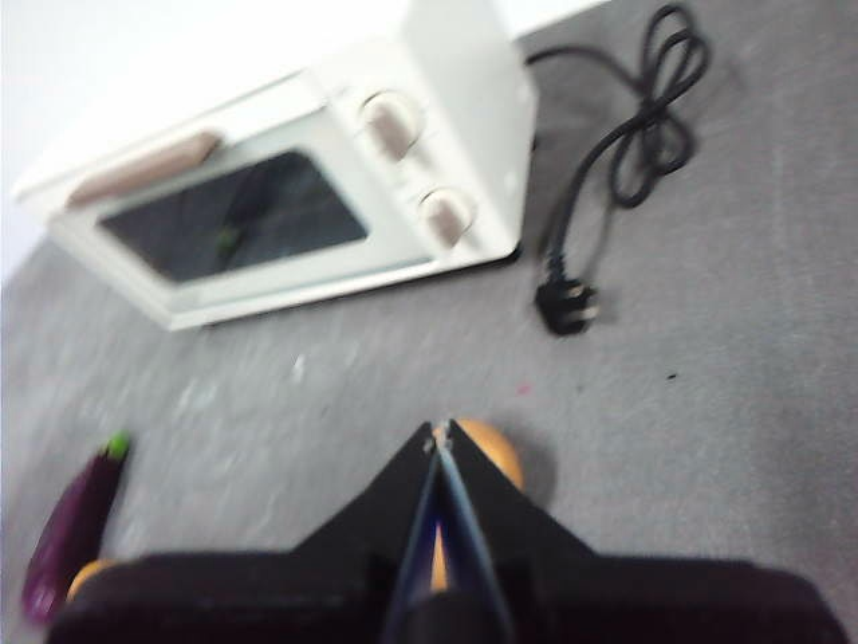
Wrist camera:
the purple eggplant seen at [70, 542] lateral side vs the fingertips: left
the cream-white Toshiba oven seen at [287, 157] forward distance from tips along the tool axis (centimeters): 29.8
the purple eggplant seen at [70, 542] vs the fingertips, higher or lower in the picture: lower
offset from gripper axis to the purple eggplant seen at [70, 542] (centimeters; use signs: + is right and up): [-27.3, -24.4]
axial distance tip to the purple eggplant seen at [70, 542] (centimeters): 24.4
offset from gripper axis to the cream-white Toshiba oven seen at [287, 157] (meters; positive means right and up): [-0.100, 0.028]
